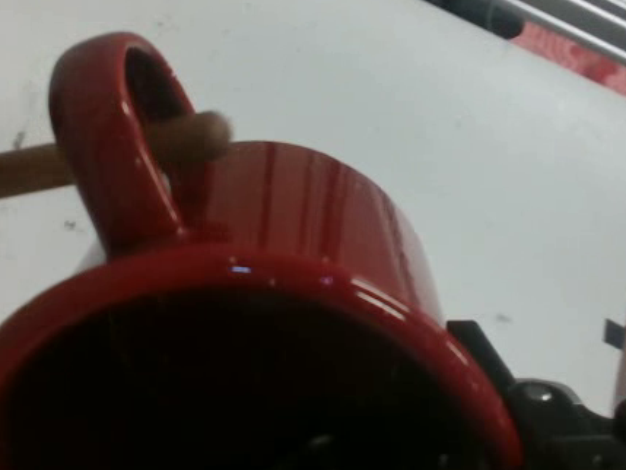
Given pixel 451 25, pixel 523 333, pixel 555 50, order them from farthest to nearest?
pixel 555 50 > pixel 451 25 > pixel 523 333

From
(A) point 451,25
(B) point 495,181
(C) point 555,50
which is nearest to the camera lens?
(B) point 495,181

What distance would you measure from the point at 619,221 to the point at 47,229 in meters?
0.375

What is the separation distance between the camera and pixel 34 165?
0.559ft

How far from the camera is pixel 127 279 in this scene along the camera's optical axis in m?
0.118

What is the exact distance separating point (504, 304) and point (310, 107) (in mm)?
180

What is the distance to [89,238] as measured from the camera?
1.616ft

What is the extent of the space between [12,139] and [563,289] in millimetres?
349

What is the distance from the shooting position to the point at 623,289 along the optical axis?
0.577 m

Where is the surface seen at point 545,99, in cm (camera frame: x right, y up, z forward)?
(17.0, 10.0, 65.1)

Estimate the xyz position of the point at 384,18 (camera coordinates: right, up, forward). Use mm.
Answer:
(53, 161, 650)

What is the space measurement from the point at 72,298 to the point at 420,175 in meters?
0.475

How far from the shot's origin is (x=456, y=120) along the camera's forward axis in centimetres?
61.6

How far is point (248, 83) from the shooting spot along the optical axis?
584 millimetres

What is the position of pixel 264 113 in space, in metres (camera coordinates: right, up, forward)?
(-0.032, 0.080, 0.574)

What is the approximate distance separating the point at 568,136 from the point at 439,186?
12.1cm

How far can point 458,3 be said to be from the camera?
3.094 ft

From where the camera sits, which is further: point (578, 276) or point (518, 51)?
point (518, 51)

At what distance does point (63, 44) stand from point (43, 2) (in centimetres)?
3.7

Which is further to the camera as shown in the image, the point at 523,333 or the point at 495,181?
the point at 495,181

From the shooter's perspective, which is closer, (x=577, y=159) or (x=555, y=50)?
(x=577, y=159)

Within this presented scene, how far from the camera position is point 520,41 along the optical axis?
3.287 feet

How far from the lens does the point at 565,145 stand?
0.632m
